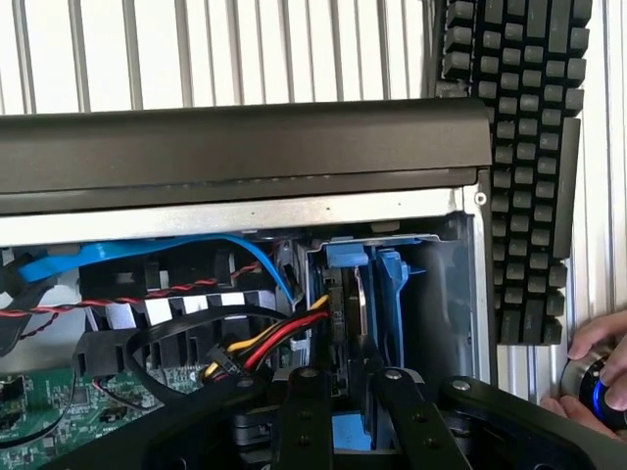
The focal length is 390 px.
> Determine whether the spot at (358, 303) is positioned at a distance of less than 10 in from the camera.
yep
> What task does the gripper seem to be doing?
Handling a part inside a computer
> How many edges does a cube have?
Twelve
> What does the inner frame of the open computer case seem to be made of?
It seems to be made of metal.
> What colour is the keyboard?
Black
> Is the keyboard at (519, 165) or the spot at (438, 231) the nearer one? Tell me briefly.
It looks like the spot at (438, 231) is nearer.
